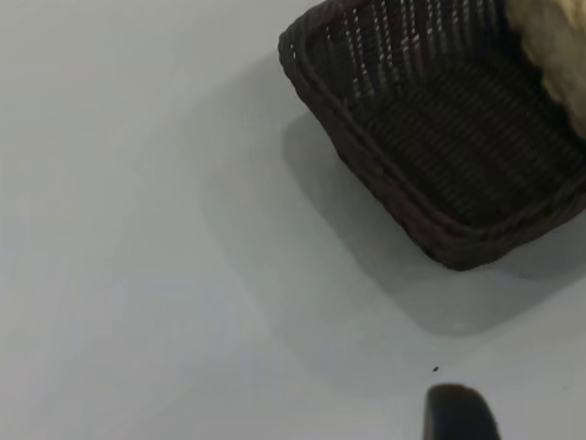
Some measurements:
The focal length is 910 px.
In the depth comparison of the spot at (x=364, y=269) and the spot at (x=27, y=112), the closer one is the spot at (x=364, y=269).
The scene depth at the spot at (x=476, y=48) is 24.7 in.
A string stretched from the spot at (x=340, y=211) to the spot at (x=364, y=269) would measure 1.8 in.
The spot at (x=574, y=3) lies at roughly 22.1 in from the camera.
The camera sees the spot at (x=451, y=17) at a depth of 23.5 in.
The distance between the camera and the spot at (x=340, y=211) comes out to 23.1 in.
